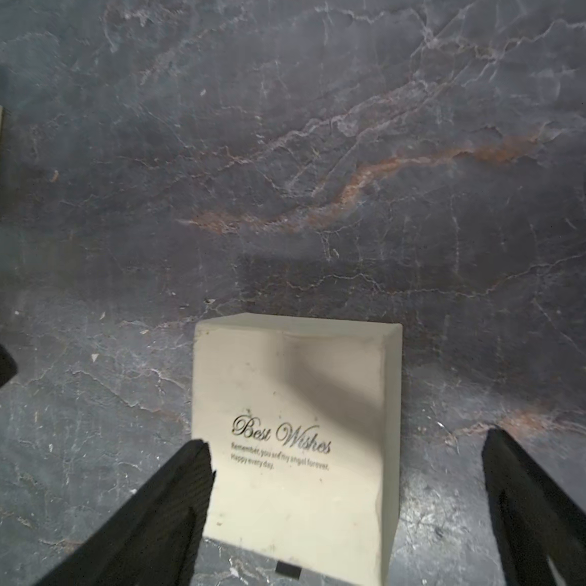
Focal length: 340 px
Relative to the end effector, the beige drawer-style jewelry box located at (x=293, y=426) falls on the left.
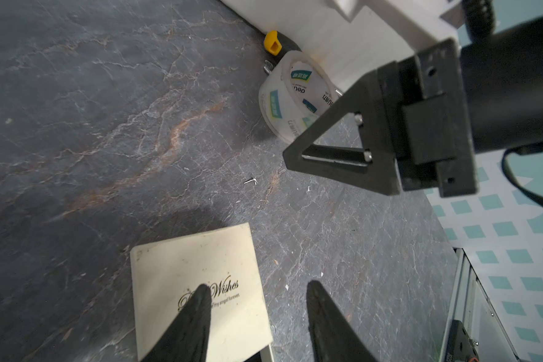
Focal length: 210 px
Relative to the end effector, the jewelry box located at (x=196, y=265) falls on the left.
